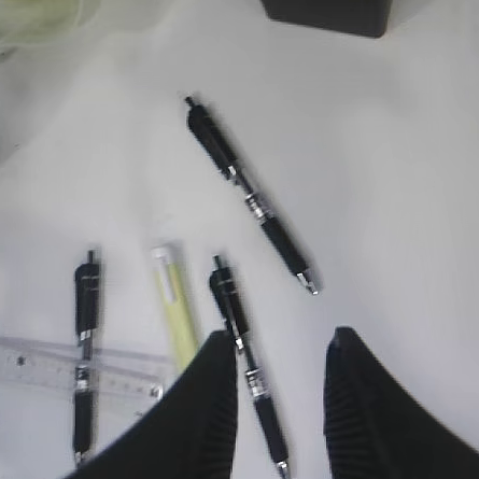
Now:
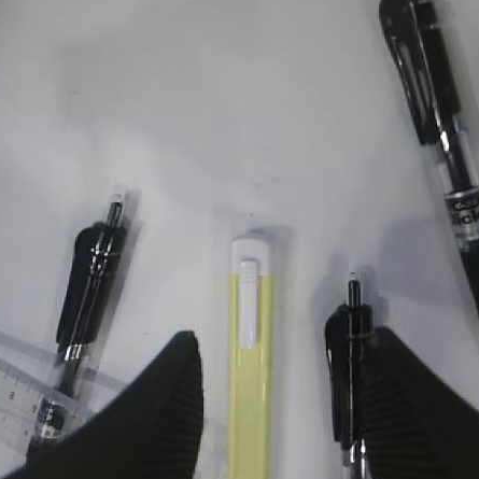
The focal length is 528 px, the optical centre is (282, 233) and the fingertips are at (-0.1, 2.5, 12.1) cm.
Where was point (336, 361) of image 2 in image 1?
[218, 297]
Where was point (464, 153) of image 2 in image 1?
[245, 178]
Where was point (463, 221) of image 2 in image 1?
[253, 208]
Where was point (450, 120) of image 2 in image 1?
[233, 163]
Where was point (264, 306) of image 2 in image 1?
[173, 278]
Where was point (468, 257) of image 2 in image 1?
[264, 226]
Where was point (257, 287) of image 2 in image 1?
[167, 271]
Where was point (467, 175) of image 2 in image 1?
[250, 188]
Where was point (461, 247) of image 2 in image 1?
[259, 222]
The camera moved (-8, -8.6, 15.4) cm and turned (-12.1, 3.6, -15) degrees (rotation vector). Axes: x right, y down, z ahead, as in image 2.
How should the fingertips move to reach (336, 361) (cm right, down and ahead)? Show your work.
Same point in image 1: (218, 297)
Lens distortion: small
Without the rotation = (218, 297) rotated by (12.1, -3.6, 15) degrees = (184, 163)
Shift in y = 163 − 361 = -198 px
Pixels from centre = 163 − 233 = -70 px
Depth = (focal length × move down − pixels from centre × move ahead) / shift = (528 × (-8.6) − (-70) × 15.4) / (-198) = (-4540.8 − (-1078)) / (-198) = -3462.8 / (-198) = 17.5 cm
Right of the camera = (x − centre x) × depth / focal length = (336 − 282) × 17.5 / 528 = 1.8 cm
Down from the camera = (y − centre y) × depth / focal length = (361 − 233) × 17.5 / 528 = 4.2 cm
Offset = (right, down, depth) − fingertips = (1.8, 4.2, 17.5) − (-0.1, 2.5, 12.1) = (1.9, 1.7, 5.4) cm
If I closed now, would that point be between the fingertips? no
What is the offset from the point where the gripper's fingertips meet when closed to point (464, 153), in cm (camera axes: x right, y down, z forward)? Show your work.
Same point in image 1: (245, 178)
Lens distortion: small
Without the rotation = (245, 178) rotated by (12.1, -3.6, 15) degrees = (241, 49)
Shift in x = 241 − 464 = -223 px
Pixels from centre = 241 − 282 = -41 px
Depth = (focal length × move right − pixels from centre × move ahead) / shift = (528 × (-8) − (-41) × 15.4) / (-223) = (-4224 − (-631.4)) / (-223) = -3592.6 / (-223) = 16.1 cm
Right of the camera = (x − centre x) × depth / focal length = (464 − 282) × 16.1 / 528 = 5.5 cm
Down from the camera = (y − centre y) × depth / focal length = (153 − 233) × 16.1 / 528 = -2.4 cm
Offset = (right, down, depth) − fingertips = (5.5, -2.4, 16.1) − (-0.1, 2.5, 12.1) = (5.6, -4.9, 4.0) cm
If I closed now, would that point be between the fingertips? no
